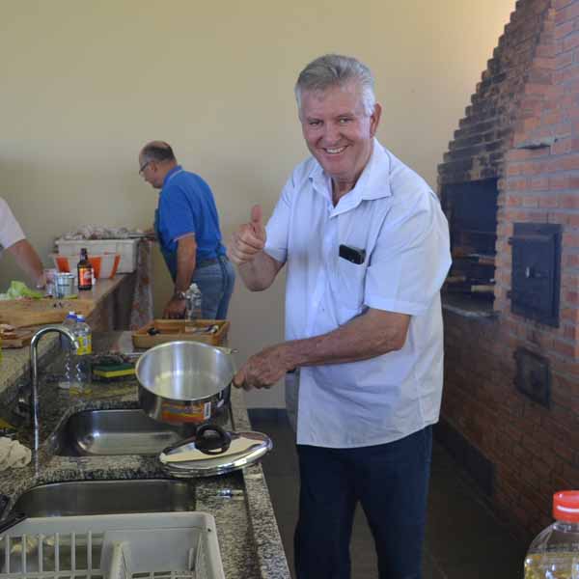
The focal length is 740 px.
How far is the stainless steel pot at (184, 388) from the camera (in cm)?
181.7
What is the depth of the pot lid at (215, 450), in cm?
164.2
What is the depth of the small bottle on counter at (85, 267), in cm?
370.9
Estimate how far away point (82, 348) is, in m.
2.311
